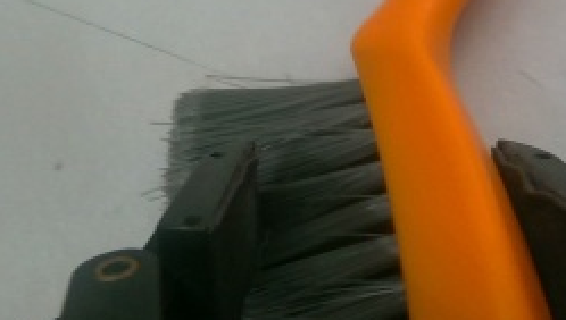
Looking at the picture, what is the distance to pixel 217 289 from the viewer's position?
7.3cm

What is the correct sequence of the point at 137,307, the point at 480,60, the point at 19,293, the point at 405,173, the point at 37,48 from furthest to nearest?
the point at 37,48 > the point at 19,293 > the point at 480,60 > the point at 405,173 > the point at 137,307

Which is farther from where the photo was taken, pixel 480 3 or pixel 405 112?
pixel 480 3

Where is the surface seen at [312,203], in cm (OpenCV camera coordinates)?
(0.6, 0.9, 10.4)

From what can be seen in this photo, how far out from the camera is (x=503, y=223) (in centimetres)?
7.6

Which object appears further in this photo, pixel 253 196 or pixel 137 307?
pixel 253 196

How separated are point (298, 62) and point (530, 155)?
0.250 feet

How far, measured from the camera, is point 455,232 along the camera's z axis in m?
0.08

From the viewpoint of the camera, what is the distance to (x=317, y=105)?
120 millimetres

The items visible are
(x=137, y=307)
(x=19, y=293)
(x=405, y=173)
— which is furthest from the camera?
(x=19, y=293)

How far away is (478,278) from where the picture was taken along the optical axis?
7.2cm

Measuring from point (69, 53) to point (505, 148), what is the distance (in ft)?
0.50

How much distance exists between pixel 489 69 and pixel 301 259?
2.74 inches

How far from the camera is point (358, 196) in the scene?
0.328ft

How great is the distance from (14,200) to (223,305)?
0.375ft

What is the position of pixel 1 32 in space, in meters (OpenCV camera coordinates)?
(-0.107, -0.049, 0.199)

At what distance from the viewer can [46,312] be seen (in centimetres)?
14.2

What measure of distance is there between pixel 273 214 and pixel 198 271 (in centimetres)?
3.6

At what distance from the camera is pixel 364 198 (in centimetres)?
9.9

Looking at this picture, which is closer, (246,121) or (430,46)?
(430,46)

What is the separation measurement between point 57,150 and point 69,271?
0.134 ft

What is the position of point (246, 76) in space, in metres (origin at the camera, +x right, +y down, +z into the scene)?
(-0.010, -0.025, 0.149)

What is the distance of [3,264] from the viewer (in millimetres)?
154
